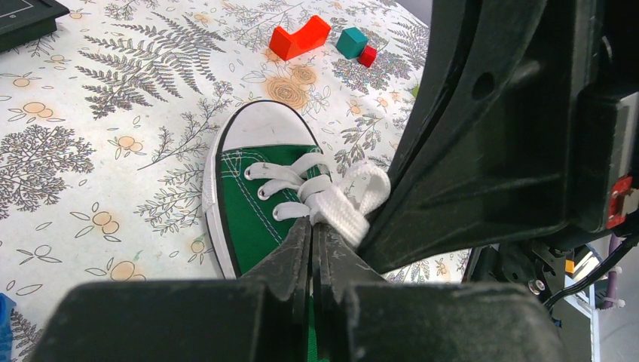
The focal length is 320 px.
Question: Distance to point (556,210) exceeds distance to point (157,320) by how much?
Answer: Something like 8.9 centimetres.

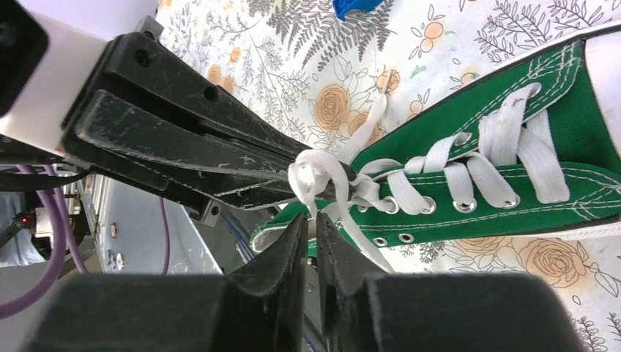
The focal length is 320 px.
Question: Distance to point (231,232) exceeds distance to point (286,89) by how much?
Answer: Something like 6.5 centimetres.

